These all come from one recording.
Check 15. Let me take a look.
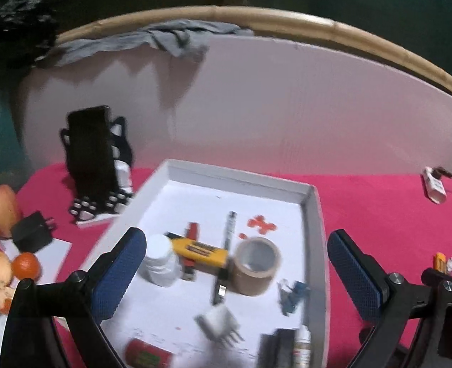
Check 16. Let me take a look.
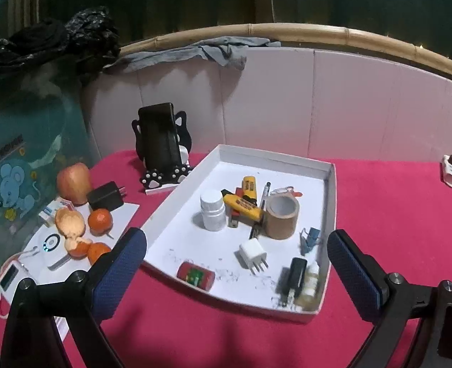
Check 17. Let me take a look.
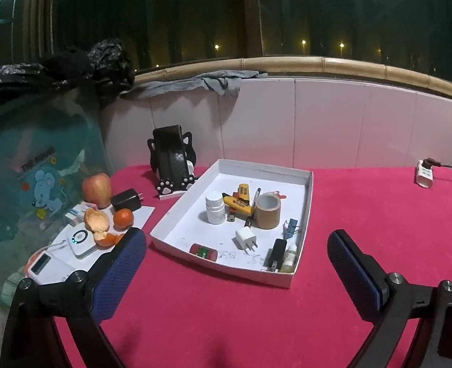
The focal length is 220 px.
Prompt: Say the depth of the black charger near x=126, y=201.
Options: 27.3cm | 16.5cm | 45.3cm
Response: 45.3cm

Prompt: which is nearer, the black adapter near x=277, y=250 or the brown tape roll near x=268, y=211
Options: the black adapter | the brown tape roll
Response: the black adapter

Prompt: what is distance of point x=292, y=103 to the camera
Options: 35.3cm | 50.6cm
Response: 50.6cm

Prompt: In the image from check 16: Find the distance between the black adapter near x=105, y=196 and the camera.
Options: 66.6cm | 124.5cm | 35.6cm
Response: 35.6cm

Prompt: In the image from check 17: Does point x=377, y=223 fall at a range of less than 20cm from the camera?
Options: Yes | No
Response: No

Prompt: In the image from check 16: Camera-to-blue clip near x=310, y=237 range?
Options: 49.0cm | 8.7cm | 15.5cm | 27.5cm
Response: 27.5cm

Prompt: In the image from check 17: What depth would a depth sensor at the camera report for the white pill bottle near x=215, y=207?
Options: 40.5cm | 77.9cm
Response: 40.5cm

